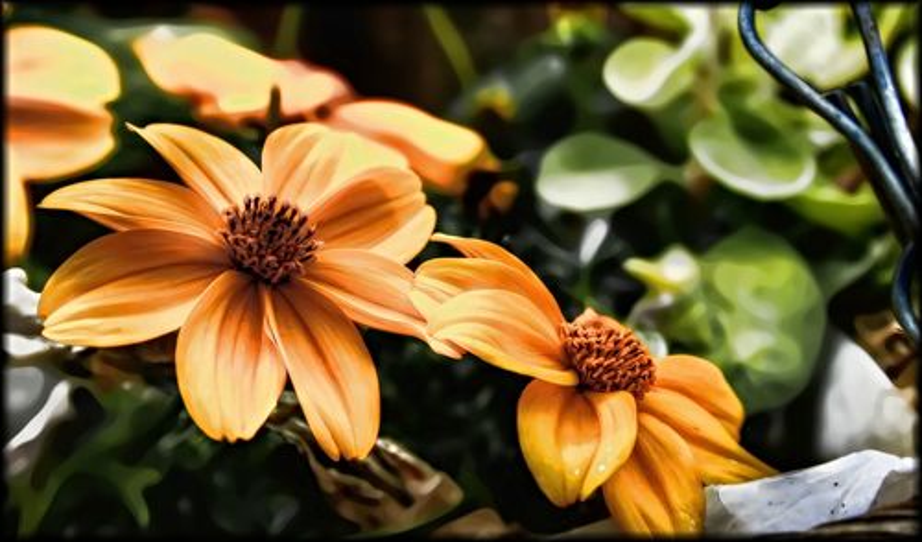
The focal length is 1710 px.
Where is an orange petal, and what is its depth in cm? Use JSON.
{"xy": [235, 78], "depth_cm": 24.6}
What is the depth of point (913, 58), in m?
0.30
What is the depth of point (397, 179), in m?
0.23
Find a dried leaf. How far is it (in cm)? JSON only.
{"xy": [373, 480], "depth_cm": 21.4}
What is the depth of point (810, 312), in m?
0.25
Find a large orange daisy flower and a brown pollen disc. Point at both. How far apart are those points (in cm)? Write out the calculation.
Large orange daisy flower: pixel (253, 275), depth ≈ 21.3 cm
Brown pollen disc: pixel (268, 238), depth ≈ 21.4 cm
Difference across the image ≈ 0.5 cm
Depth difference = 21.4 − 21.3 = 0.1 cm
Distance = √(difference across the image² + depth difference²) = √(0.5² + 0.1²) = 0.5 cm
